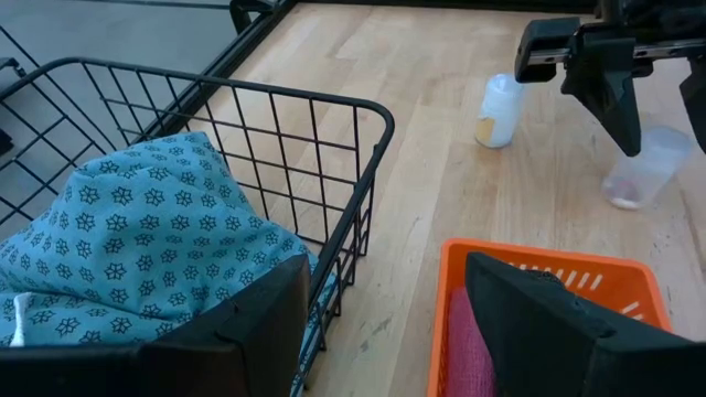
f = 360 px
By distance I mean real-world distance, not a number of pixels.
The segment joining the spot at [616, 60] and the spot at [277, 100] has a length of thirteen inches.
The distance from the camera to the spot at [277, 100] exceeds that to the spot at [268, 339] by fourteen inches.
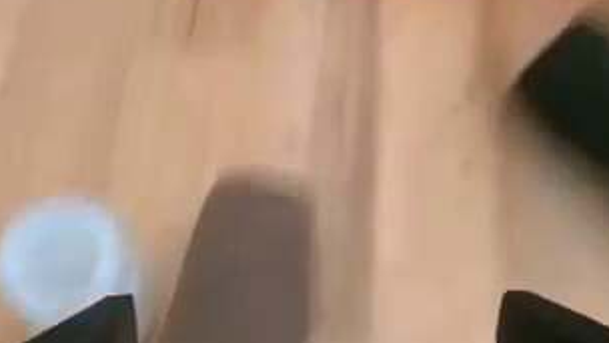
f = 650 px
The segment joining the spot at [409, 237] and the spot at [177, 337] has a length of three inches.
